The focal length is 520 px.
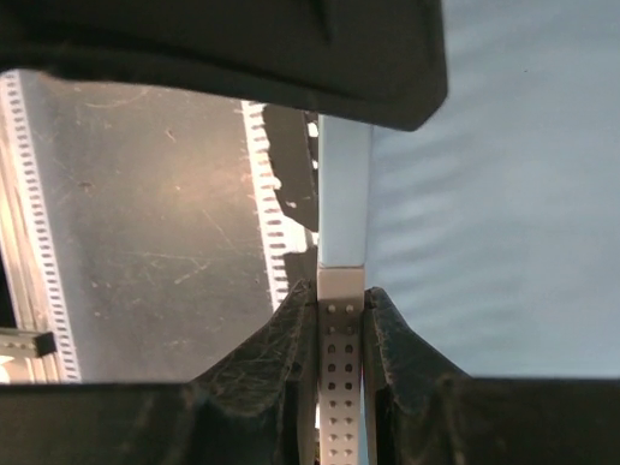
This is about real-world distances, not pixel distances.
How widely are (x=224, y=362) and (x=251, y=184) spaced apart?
0.411 meters

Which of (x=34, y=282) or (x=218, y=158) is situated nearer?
(x=218, y=158)

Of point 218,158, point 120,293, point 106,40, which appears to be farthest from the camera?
point 120,293

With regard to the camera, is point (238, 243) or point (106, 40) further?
point (238, 243)

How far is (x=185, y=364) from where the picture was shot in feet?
1.939

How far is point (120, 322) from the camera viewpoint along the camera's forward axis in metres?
0.641

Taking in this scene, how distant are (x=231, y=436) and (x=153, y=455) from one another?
14mm

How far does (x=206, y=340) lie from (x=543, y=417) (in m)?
0.559

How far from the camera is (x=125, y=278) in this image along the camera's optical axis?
62.0cm

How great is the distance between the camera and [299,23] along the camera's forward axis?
0.076m

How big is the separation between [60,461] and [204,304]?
0.537 metres

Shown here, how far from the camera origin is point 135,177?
57.8 cm

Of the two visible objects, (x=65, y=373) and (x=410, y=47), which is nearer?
(x=410, y=47)

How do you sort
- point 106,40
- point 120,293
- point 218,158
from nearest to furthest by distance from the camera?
1. point 106,40
2. point 218,158
3. point 120,293

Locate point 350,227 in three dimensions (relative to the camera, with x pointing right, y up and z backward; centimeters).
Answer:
(0.9, 0.1, -11.7)

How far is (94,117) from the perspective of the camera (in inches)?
23.56

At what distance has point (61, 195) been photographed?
2.167 feet

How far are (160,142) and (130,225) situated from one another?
109 millimetres

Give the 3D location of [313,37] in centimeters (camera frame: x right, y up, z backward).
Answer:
(0.1, 2.9, -7.8)

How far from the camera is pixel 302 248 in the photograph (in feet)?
1.558

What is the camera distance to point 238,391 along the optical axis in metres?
0.075

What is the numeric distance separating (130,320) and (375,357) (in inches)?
23.13

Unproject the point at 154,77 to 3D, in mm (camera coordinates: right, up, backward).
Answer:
(-18, 18, -63)
